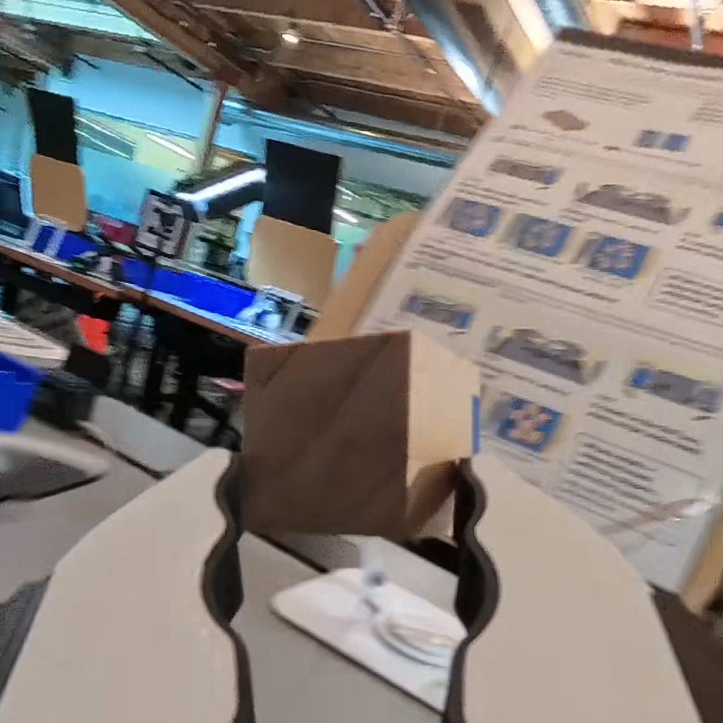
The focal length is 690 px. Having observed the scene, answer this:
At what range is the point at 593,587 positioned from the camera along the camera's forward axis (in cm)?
9.1

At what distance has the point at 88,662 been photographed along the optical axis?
0.075 meters

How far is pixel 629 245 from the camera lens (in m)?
0.529

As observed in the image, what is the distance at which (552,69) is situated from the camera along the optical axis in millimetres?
668

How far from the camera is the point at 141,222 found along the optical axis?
9.249ft
